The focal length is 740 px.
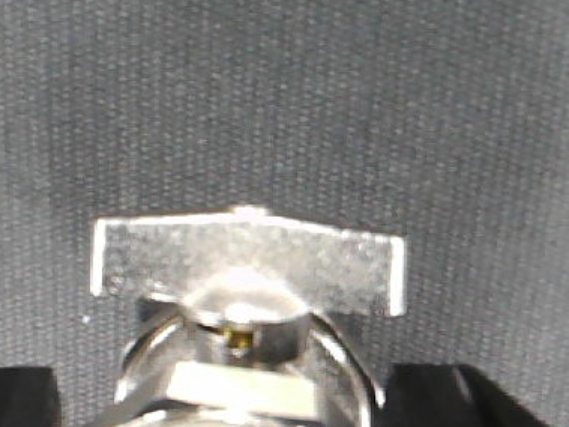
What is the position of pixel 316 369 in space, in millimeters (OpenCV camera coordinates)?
(5, 25, 117)

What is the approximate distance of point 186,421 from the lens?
8.8 centimetres

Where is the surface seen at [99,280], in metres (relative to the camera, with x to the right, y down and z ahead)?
(-0.030, 0.011, 0.116)

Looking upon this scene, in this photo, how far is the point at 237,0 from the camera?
0.532ft

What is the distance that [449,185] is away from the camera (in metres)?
0.171

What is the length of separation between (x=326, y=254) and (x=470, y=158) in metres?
0.066

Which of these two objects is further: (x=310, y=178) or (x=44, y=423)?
(x=310, y=178)

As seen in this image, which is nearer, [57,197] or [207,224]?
[207,224]

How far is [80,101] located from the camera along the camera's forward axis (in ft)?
0.536

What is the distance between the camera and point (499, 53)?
0.166 m

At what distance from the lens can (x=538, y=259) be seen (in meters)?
0.175

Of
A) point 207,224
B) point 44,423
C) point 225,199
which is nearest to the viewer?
point 44,423

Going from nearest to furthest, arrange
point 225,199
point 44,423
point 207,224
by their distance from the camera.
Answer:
point 44,423 < point 207,224 < point 225,199

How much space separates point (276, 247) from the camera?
11.6cm

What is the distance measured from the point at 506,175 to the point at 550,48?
2.8 cm

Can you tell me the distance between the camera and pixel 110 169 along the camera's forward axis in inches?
6.03

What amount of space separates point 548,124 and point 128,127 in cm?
9.3

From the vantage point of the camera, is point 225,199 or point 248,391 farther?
point 225,199

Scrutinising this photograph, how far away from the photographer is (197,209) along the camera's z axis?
0.458 ft

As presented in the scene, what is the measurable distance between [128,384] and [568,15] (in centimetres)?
12.0

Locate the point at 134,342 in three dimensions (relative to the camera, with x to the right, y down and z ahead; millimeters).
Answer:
(-27, 23, 133)

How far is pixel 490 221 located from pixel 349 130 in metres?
0.038

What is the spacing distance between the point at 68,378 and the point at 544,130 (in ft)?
0.383
